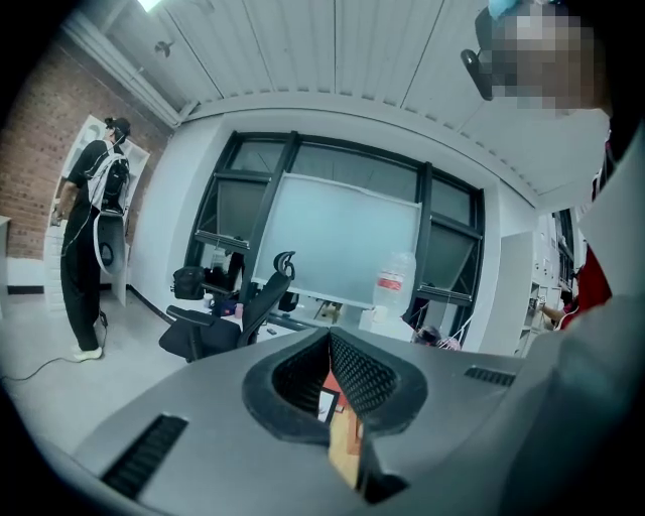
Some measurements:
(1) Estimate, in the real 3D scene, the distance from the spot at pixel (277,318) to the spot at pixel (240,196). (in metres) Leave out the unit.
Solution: 1.50
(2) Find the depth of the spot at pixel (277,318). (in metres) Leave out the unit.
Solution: 1.52
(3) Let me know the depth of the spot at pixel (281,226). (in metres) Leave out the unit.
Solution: 1.56
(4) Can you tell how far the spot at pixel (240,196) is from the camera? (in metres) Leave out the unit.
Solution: 1.63
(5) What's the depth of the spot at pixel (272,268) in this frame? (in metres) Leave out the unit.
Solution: 1.54
